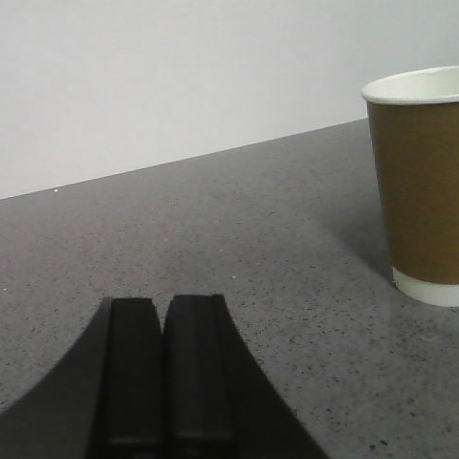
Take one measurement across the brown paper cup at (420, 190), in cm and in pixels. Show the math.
Real span ≈ 14.6 cm
Edge pixels: (420, 70), (420, 301)
Apparent span = 301 - 70 = 231 px
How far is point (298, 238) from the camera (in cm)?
40.5
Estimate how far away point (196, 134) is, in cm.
71.2
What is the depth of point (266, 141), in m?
0.720
